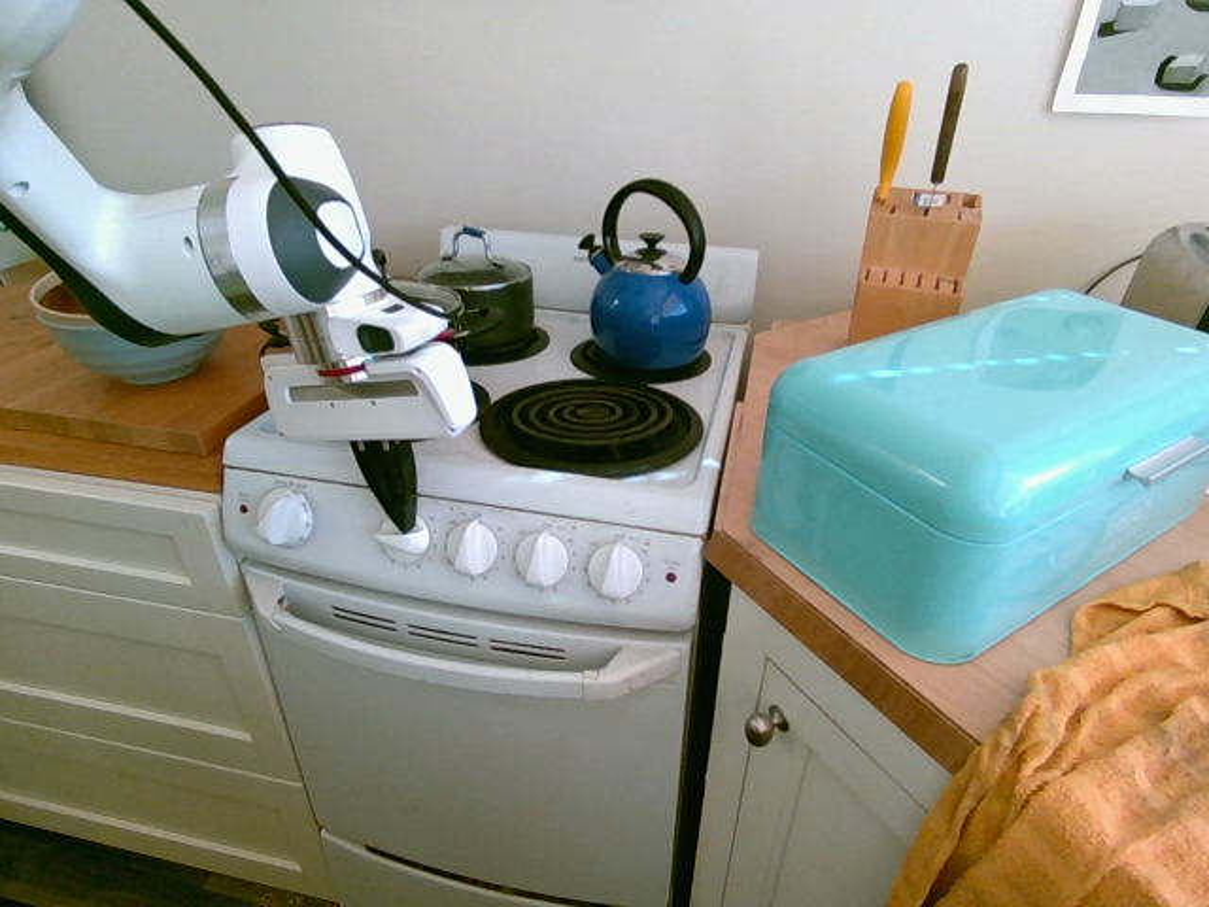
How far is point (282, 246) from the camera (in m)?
0.471
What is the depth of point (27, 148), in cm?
40.9
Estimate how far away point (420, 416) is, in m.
0.612
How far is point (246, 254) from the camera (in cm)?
47.0
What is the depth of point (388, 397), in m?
0.616
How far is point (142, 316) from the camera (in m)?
0.494
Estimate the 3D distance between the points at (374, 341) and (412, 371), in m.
0.036
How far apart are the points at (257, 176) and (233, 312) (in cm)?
9.0
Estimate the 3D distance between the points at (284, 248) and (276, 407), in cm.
23.5
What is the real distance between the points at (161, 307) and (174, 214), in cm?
6.1
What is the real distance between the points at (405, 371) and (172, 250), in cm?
18.0
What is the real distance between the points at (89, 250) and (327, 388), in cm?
20.8
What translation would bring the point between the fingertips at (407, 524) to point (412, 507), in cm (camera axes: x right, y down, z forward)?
0.7, -1.7, -0.8
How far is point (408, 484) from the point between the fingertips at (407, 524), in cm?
4.3
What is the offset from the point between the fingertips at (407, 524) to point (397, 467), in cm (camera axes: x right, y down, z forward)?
0.2, -5.4, -3.9
